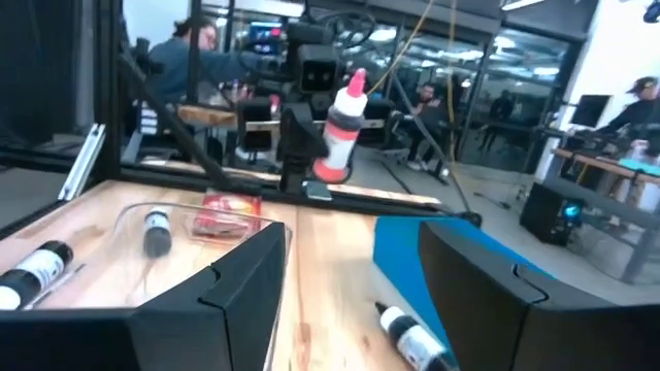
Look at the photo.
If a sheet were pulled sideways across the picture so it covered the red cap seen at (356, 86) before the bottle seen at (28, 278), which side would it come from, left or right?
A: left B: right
B
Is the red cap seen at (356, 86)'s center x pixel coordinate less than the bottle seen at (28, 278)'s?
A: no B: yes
A
